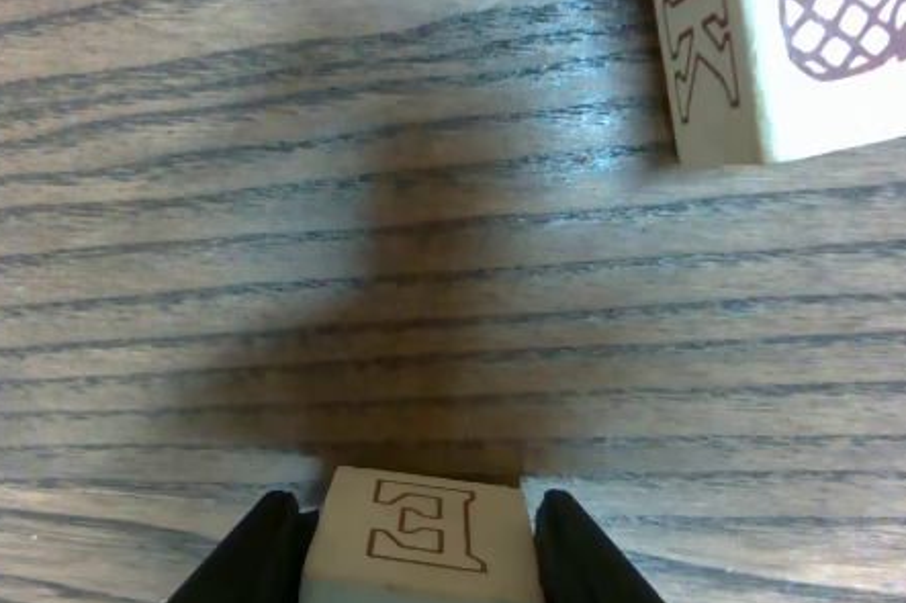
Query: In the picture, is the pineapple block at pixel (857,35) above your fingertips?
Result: Yes.
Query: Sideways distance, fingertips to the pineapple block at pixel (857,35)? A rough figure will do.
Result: Roughly 5 cm to the right for the pineapple block at pixel (857,35).
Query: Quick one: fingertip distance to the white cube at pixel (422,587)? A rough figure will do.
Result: 2 cm from the fingertips.
